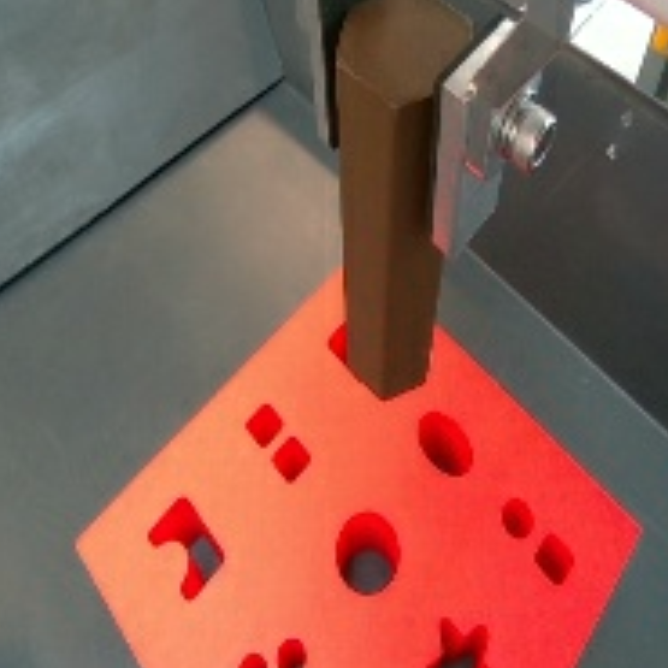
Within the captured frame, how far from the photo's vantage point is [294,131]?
546mm

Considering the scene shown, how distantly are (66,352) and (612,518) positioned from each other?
0.392m

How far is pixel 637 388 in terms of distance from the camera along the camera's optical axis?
40.1 cm

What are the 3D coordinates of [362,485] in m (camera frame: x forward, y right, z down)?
(0.338, 0.018, 0.067)

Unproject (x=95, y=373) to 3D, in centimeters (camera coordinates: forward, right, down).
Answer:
(43.6, -17.8, 2.2)

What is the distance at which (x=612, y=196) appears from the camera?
0.340 meters

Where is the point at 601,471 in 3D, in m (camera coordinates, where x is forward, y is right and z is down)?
(0.387, 0.187, 0.072)

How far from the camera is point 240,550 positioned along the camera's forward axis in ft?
1.067

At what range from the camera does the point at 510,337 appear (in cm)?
43.7

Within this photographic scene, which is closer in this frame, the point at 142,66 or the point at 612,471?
the point at 612,471

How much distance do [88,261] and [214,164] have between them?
0.419 feet

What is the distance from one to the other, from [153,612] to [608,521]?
0.841ft

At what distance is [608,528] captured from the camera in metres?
0.320

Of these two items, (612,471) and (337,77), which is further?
(612,471)

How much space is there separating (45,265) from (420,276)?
42.1 cm

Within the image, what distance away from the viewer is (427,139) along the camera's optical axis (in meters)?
0.123

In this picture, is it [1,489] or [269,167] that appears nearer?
[1,489]

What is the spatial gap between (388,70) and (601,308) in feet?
1.080

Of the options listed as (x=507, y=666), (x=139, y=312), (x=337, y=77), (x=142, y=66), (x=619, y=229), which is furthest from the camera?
(x=142, y=66)

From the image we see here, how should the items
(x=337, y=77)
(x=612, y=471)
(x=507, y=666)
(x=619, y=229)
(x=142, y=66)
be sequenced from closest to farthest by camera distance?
(x=337, y=77), (x=507, y=666), (x=619, y=229), (x=612, y=471), (x=142, y=66)

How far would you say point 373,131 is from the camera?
0.122 metres

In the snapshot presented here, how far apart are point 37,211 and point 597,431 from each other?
0.458 metres

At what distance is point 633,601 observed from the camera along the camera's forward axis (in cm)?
35.0
